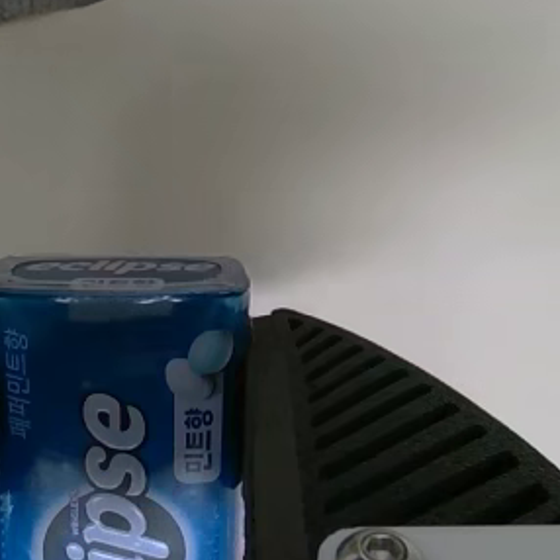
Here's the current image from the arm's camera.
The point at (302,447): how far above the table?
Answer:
8.0 cm
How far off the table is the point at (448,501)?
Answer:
8.9 cm
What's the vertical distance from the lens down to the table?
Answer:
16.2 cm
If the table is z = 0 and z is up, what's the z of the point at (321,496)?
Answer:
8.8 cm
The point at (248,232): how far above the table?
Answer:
0.0 cm
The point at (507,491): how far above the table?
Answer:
8.9 cm
